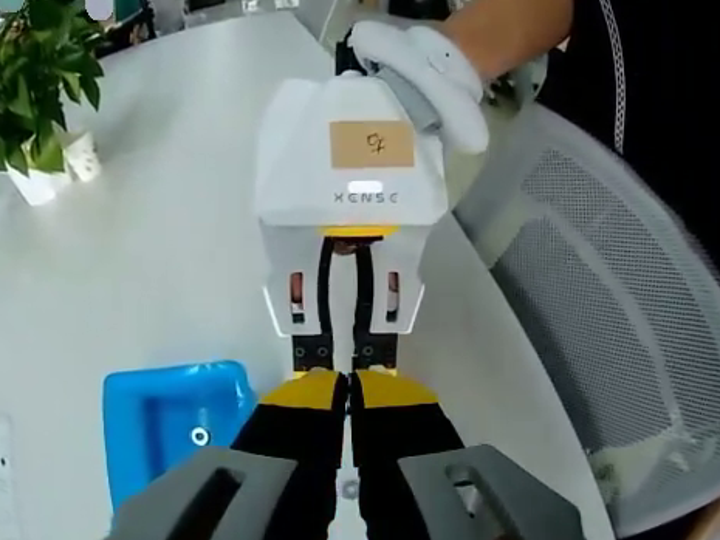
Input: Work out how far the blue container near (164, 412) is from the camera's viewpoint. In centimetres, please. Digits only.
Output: 21.2
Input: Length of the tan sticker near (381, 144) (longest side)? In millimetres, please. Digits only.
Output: 25
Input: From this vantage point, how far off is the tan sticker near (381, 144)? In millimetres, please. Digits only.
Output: 100
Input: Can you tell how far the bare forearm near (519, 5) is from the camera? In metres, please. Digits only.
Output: 0.186
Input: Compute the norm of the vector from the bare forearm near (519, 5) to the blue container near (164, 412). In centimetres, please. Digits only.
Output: 43.8
